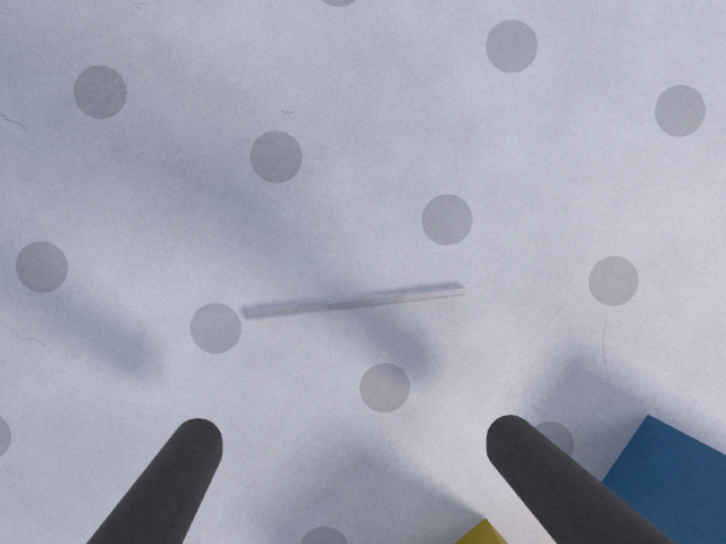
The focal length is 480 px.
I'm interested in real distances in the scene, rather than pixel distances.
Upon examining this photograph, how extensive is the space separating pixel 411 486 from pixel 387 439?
1.8 cm

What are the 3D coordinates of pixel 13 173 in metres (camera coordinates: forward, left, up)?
(0.146, 0.111, 0.031)

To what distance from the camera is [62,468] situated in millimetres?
152

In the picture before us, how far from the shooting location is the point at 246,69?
0.150 m

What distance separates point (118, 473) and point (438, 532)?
108mm

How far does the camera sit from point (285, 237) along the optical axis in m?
0.154

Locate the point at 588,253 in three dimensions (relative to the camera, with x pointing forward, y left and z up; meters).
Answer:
(0.162, -0.073, 0.006)

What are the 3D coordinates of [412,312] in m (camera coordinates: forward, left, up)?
(0.158, -0.016, -0.013)

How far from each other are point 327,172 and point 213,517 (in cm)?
12.0

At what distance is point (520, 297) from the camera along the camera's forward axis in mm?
161

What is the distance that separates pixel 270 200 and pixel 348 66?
49 mm

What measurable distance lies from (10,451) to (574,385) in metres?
0.187

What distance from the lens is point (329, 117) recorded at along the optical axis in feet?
0.502

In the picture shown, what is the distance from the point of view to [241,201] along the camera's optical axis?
5.99 inches

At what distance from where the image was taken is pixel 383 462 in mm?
160

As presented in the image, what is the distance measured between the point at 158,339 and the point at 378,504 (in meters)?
0.091

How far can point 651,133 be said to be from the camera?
0.161m

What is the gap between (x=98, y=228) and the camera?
0.149 m
